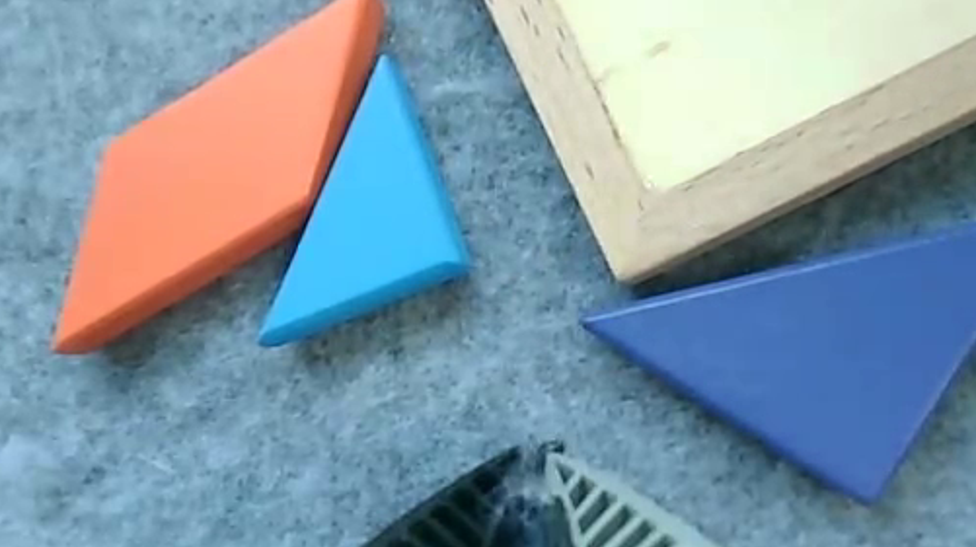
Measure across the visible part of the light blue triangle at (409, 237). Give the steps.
Real size: about 2.5 cm
Opposite edges: (319, 197), (468, 264)
Size in the image = sqrt((468 - 319)^2 + (264 - 197)^2) = 163 px
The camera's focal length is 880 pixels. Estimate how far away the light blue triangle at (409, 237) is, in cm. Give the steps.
Distance from the camera = focal length * real size / size in the image = 880 * 2.5 / 163 = 13.5 cm
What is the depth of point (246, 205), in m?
0.135
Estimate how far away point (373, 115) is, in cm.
13.4
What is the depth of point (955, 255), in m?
0.118
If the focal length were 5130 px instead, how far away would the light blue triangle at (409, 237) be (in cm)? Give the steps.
Distance from the camera = focal length * real size / size in the image = 5130 * 2.5 / 163 = 78.7 cm
